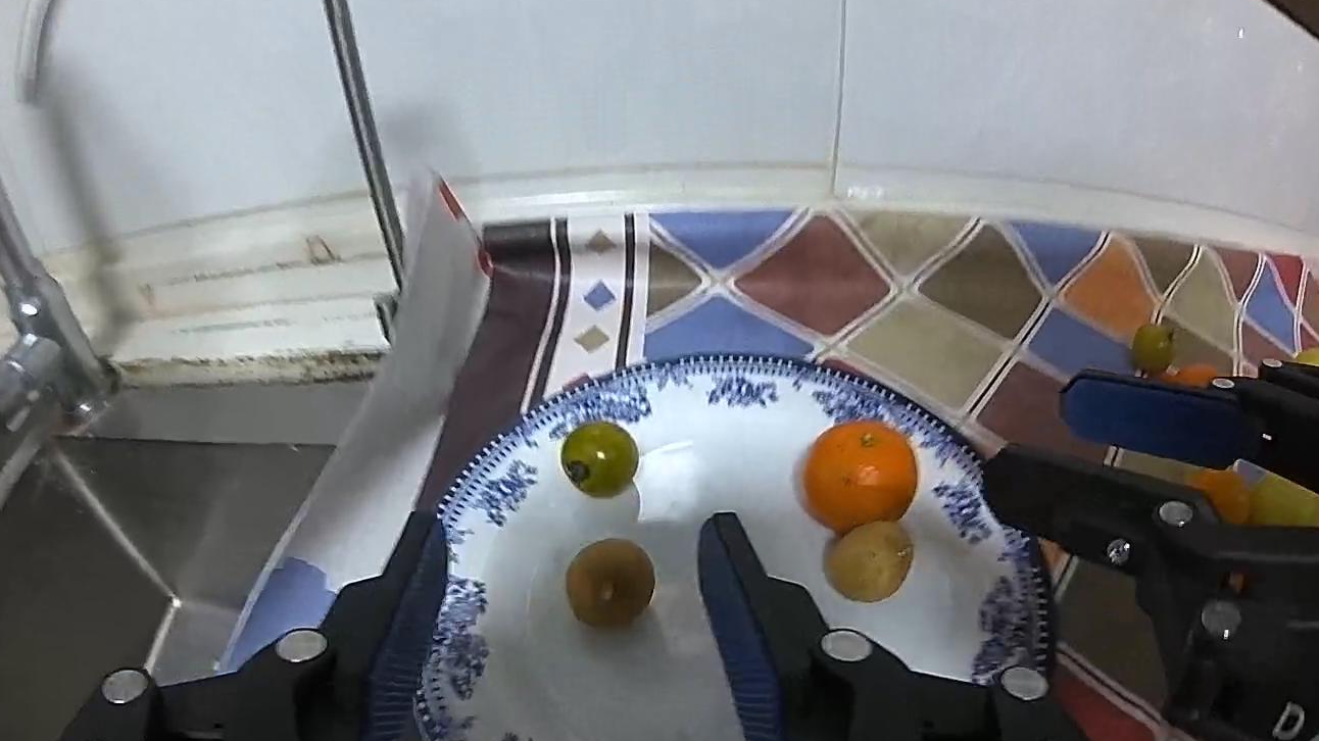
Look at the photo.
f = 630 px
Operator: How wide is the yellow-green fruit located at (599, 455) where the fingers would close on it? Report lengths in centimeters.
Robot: 2.7cm
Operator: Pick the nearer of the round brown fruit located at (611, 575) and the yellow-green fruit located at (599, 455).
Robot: the round brown fruit
